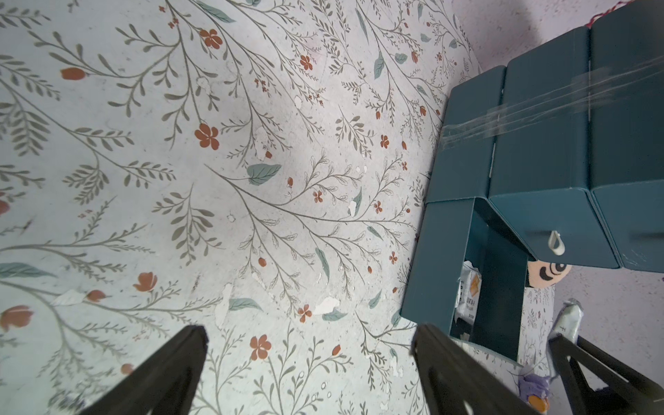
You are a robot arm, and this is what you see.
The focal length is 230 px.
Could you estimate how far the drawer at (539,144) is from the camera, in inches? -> 9.3 in
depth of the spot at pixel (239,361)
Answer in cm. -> 17.7 cm
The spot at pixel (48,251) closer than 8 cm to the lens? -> No
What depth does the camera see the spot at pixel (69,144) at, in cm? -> 13.7 cm
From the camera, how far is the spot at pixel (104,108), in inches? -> 5.8 in
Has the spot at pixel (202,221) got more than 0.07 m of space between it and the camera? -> Yes
